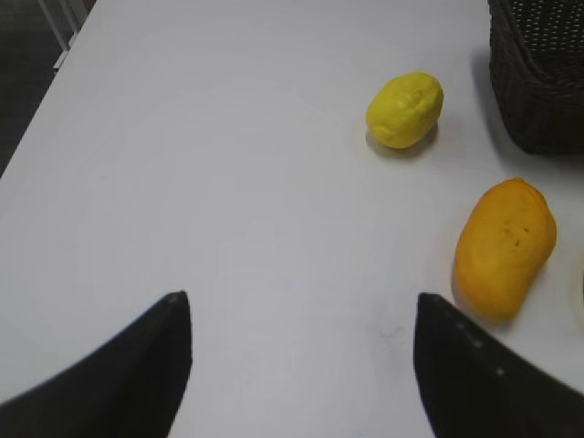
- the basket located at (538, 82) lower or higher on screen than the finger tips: Higher.
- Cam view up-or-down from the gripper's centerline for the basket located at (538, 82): Up.
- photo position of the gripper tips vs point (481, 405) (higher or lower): Higher.
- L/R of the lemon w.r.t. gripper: Right.
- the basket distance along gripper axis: 0.281 meters.
